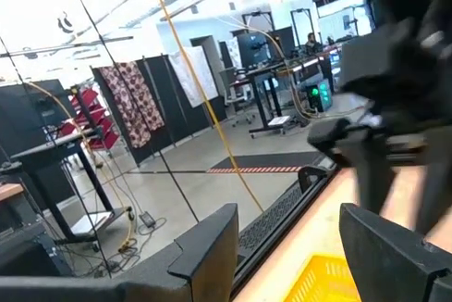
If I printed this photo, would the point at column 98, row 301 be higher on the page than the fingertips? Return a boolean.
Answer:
False.
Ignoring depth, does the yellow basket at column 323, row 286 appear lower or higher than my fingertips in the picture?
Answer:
The yellow basket at column 323, row 286 is lower in the picture.
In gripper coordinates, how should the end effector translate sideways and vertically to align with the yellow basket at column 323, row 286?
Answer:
You'd move 6.3 centimeters right and 20.7 centimeters down.
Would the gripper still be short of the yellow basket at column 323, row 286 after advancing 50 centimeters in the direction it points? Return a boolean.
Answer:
false
